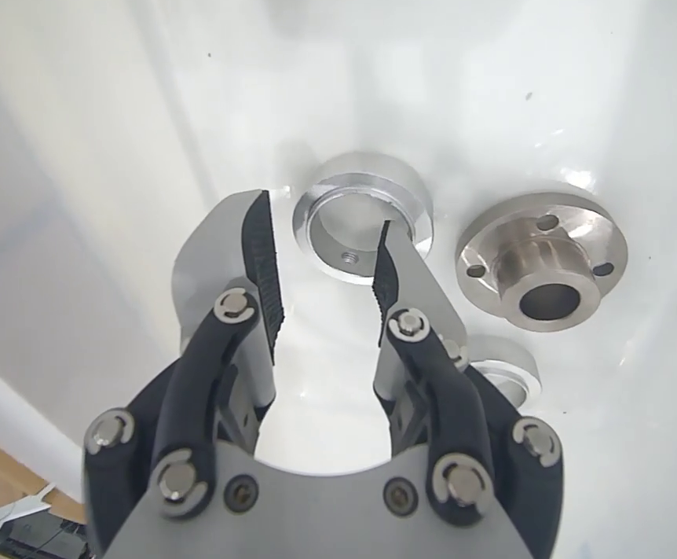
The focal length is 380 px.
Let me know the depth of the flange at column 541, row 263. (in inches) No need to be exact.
Approximately 5 in.
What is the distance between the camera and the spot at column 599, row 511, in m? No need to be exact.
Maybe 0.30 m.
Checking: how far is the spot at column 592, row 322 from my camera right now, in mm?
Somewhere near 162 mm.
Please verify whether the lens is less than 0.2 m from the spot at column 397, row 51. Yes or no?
Yes.
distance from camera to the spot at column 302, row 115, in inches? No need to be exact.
The depth is 5 in.
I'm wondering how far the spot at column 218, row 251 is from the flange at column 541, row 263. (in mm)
It's about 96 mm.
